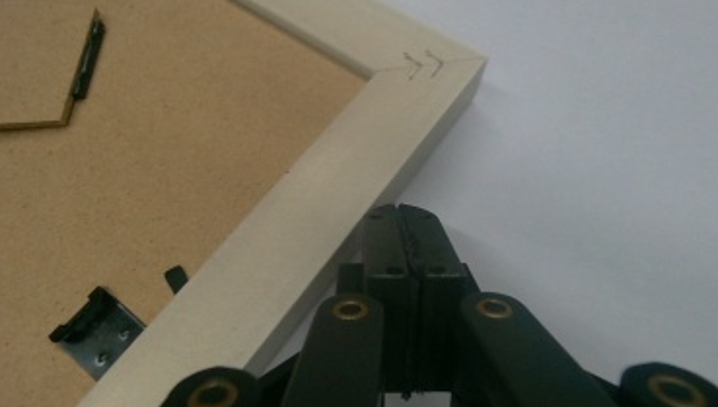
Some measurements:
The camera is separated from pixel (532, 166) by 129 millimeters.
Of pixel (285, 300) and pixel (285, 148), the one with the larger depth is pixel (285, 148).
Pixel (565, 139) sits 133 millimeters from the camera.
